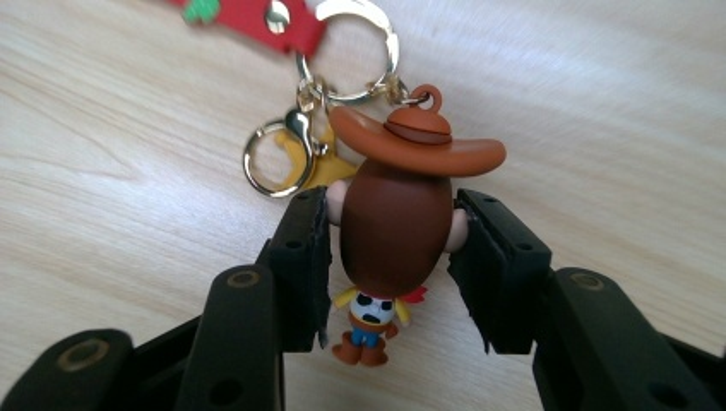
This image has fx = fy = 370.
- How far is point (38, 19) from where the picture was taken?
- Roughly 0.113 m from the viewpoint.
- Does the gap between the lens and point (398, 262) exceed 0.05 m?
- Yes.
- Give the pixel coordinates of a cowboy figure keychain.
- (394, 223)
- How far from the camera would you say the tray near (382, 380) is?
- I can't see the tray here.
